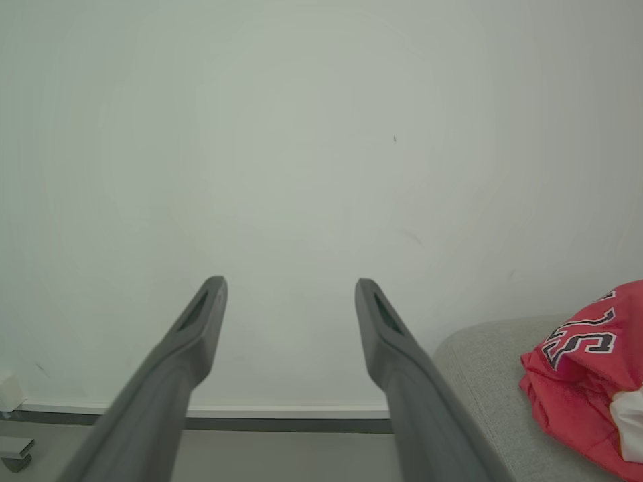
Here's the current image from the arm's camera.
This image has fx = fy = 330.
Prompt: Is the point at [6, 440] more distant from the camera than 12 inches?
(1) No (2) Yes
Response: 2

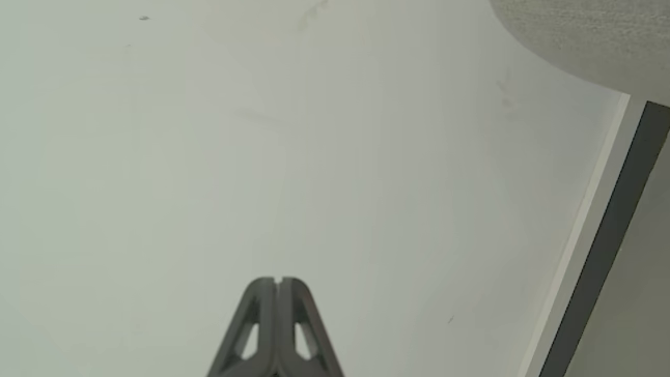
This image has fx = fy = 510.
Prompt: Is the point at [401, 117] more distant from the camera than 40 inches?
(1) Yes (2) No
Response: 2

